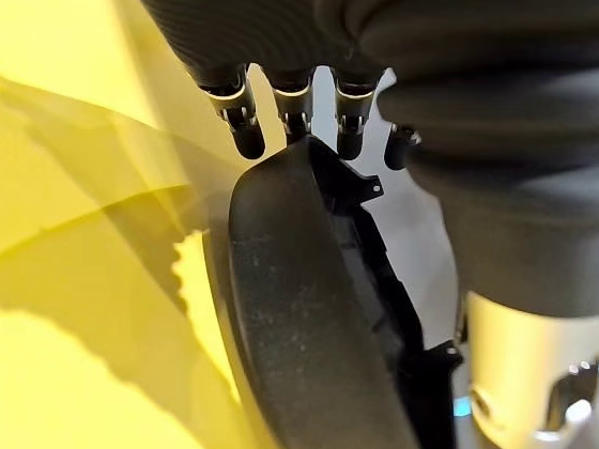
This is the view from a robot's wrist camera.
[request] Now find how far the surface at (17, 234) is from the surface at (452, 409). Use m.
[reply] 0.199m
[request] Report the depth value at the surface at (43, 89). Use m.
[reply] It's roughly 0.156m from the lens.
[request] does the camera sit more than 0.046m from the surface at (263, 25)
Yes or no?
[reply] Yes
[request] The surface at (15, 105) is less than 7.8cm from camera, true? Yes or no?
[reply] No
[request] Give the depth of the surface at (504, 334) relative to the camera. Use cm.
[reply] Its depth is about 6.0cm.
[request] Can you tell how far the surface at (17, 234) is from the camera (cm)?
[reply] Approximately 13.3cm.
